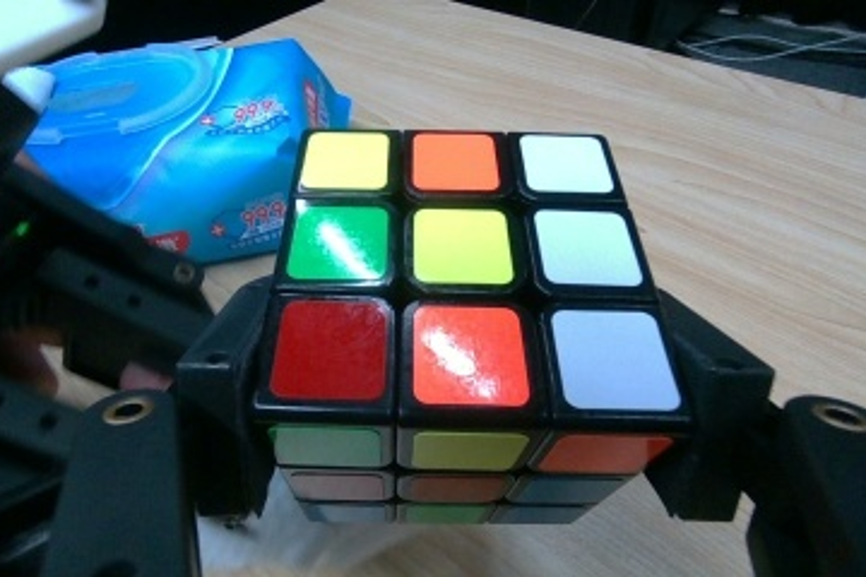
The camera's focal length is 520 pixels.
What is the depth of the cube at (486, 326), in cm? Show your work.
Physical size ≈ 5.0 cm
Edges: (265, 326), (665, 326)
Size in pixels = 665 − 265 = 400 px
Distance from the camera = focal length × physical size ÷ size in pixels = 520 × 5.0 ÷ 400 = 6.5 cm
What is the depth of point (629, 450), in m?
0.064
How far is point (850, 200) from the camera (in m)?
0.256
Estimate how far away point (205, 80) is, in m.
0.257
